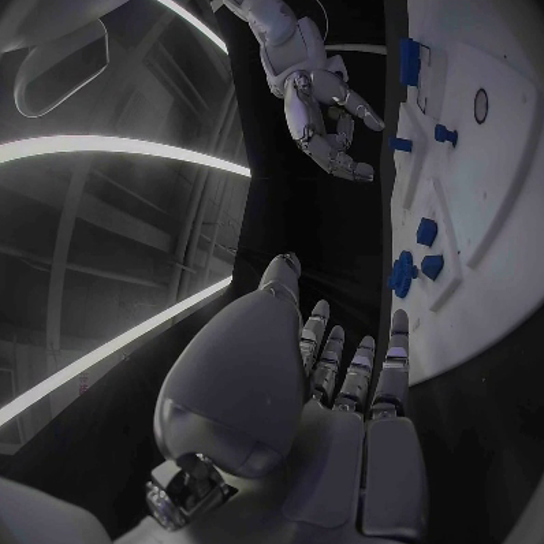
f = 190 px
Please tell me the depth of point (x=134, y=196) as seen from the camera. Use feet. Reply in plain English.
Point (x=134, y=196) lies at roughly 5.6 feet from the camera.
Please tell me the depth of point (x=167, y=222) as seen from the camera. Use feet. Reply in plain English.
Point (x=167, y=222) lies at roughly 7.3 feet from the camera.
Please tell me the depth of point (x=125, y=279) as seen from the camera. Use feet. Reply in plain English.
Point (x=125, y=279) lies at roughly 5.9 feet from the camera.
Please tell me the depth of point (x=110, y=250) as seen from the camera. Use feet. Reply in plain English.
Point (x=110, y=250) lies at roughly 5.2 feet from the camera.
